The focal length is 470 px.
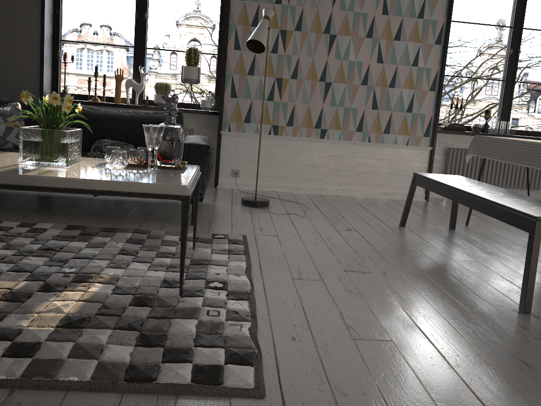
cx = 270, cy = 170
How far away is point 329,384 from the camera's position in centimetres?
150

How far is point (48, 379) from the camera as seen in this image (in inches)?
54.4

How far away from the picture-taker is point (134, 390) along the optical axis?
1.37 m

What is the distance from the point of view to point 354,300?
2199mm

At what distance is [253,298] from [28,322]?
0.89 meters

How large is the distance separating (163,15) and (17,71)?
3170 cm

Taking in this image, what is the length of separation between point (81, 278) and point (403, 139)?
3.81 metres

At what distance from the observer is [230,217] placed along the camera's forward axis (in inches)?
144

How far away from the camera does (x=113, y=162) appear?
2290mm

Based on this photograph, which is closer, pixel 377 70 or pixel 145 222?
pixel 145 222

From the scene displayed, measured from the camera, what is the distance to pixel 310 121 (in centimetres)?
495

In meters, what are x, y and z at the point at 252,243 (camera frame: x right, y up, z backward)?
(-0.12, -0.46, -3.00)

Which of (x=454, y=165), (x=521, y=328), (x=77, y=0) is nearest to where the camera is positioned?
(x=521, y=328)

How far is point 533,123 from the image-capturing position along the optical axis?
123 ft

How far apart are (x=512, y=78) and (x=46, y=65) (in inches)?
197

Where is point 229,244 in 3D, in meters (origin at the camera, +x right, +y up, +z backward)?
(-0.25, -0.45, -2.87)

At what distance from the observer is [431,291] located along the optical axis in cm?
240

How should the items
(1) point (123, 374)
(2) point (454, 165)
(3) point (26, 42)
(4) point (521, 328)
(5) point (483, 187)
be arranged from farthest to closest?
(2) point (454, 165), (3) point (26, 42), (5) point (483, 187), (4) point (521, 328), (1) point (123, 374)

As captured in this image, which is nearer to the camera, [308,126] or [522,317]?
[522,317]

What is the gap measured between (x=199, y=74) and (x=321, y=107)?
1.31 m

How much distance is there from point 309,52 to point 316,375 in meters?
3.83

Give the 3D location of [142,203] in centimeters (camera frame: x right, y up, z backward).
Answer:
(-106, -27, -388)

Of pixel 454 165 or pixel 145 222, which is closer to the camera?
pixel 145 222
